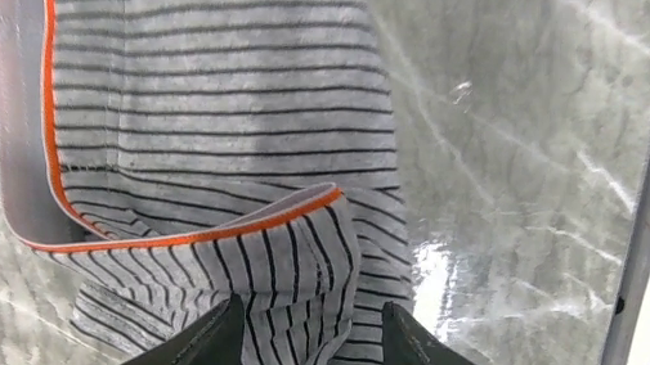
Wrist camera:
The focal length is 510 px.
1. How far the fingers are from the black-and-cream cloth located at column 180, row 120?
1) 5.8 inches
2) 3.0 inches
2) 3.0 inches
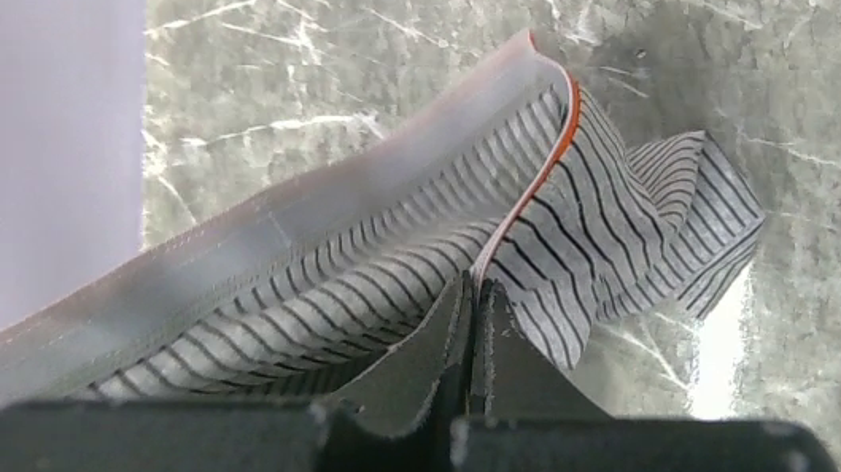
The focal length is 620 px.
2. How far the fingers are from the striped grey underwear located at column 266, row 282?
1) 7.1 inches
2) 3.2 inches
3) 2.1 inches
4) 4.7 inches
2) 3.2 inches
